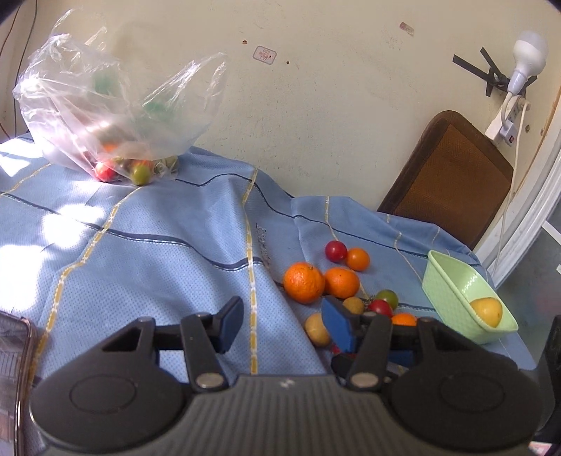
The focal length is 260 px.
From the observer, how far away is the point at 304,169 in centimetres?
46.1

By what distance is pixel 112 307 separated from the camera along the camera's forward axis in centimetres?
14.3

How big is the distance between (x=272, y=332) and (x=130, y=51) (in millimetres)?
457

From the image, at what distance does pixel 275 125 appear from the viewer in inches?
16.25

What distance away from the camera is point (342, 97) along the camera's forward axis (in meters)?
0.392

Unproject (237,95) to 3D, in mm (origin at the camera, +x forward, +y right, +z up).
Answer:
(378, -69, 213)

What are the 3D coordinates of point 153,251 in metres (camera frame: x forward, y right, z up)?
(0.207, -0.110, -0.019)

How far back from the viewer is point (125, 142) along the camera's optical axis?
244 mm

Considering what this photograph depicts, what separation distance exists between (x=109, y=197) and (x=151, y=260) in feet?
0.351

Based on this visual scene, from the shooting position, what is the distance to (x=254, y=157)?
0.440 metres

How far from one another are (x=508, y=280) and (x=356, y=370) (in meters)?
0.766

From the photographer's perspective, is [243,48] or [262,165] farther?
[262,165]

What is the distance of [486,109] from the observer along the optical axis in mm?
394

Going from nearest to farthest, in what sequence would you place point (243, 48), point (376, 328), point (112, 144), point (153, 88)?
point (376, 328) → point (153, 88) → point (112, 144) → point (243, 48)

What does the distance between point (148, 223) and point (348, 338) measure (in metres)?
0.205

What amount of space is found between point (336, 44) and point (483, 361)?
1.454ft

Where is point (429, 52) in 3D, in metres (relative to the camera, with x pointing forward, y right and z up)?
(0.339, 0.268, 0.326)

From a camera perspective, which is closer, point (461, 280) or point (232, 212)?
point (232, 212)

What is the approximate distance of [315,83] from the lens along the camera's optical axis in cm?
37.7

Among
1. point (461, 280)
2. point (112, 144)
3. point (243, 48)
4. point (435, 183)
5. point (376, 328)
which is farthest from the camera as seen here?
point (435, 183)

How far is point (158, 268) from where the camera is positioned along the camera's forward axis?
197 millimetres

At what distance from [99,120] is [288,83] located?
283mm

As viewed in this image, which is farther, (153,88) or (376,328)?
(153,88)
